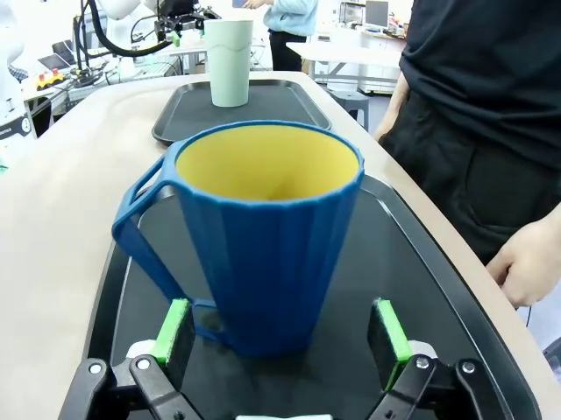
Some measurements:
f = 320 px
What's farther from the viewpoint: the surface at (x=252, y=339) or the mug located at (x=266, y=237)?
A) the surface at (x=252, y=339)
B) the mug located at (x=266, y=237)
=> A
Find the depth of the surface at (x=257, y=81).
A) 27 inches
B) 38 inches
=> A
Please report the distance between the lens and the surface at (x=337, y=253).
A) 5 inches
B) 1 inch
C) 3 inches
=> A
What distance separates the surface at (x=64, y=168) from the camera?
A) 15 inches
B) 23 inches
C) 35 inches
=> A
The surface at (x=240, y=108) from the mug located at (x=266, y=237), distance?
A) 10 inches
B) 19 inches
C) 37 inches
=> B
Estimate how far from the lens the surface at (x=153, y=59) is.
A) 74 inches
B) 149 inches
=> A
Could you work out the distance between the surface at (x=257, y=81) and the surface at (x=337, y=253)?
A) 12 inches
B) 104 inches
C) 51 inches
D) 25 inches
=> D
Can you tell me whether the surface at (x=274, y=227) or the surface at (x=240, y=108) is closer to the camera?
A) the surface at (x=274, y=227)
B) the surface at (x=240, y=108)
=> A
